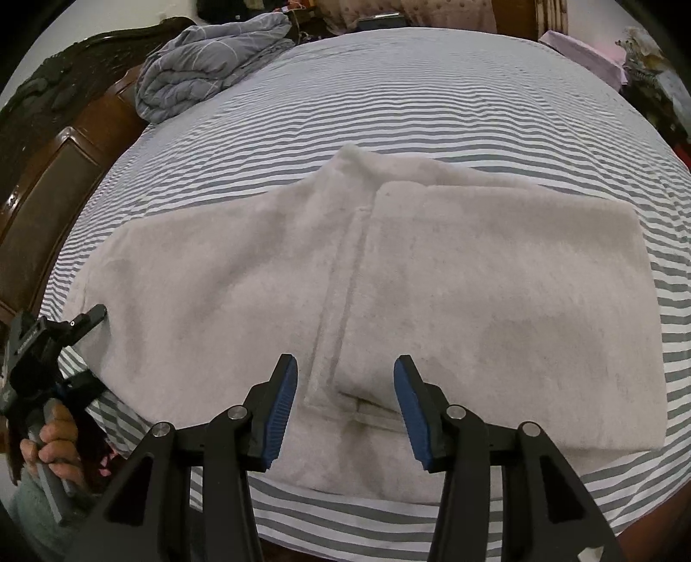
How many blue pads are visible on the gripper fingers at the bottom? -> Two.
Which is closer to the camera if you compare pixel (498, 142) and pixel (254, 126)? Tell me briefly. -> Pixel (498, 142), it seems.
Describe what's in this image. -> A wide-angle view of a partly folded, pale fabric item lying on a striped bedsheet, with black gripper jaws in the foreground, a hand holding another gripper at the left, and a bundled grey quilt at the back.
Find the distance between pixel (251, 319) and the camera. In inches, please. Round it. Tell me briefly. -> About 7 in.
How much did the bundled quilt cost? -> Can't tell from the photo.
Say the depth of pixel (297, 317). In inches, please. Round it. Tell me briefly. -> Depth: 7 in.
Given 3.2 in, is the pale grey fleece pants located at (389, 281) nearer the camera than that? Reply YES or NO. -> NO.
